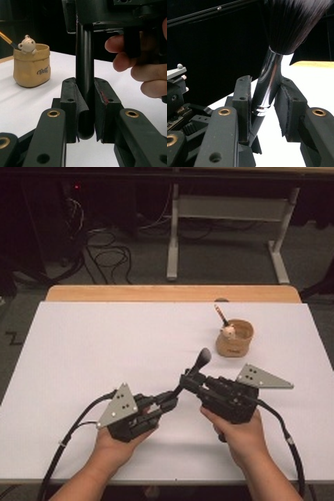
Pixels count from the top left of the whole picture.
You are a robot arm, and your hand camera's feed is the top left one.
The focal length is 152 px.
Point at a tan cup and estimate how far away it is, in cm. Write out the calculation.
Position in the image: (30, 68)
Endpoints: (31, 38), (31, 87)
Size in the image = 87 - 38 = 49 px
Physical size ≈ 10.0 cm
Depth = focal length × physical size / size in the image = 152 × 10.0 / 49 = 31.0 cm
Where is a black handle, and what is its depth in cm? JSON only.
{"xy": [84, 63], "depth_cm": 8.8}
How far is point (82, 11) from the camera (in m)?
0.10
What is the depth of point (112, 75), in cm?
39.8
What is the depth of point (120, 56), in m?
0.16
